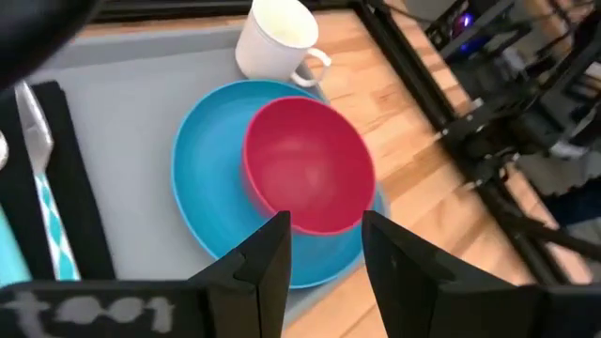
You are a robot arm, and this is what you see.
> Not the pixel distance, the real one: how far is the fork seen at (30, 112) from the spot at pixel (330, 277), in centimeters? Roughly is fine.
That's roughly 33 cm.
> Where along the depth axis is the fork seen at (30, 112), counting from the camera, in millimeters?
Somewhere near 274 mm.
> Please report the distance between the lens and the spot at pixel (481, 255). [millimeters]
It's 521 mm away.
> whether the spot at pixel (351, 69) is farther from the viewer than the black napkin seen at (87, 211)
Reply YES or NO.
YES
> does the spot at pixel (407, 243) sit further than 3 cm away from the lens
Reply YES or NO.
YES
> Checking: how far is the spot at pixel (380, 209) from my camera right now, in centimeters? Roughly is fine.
That's 43 cm.
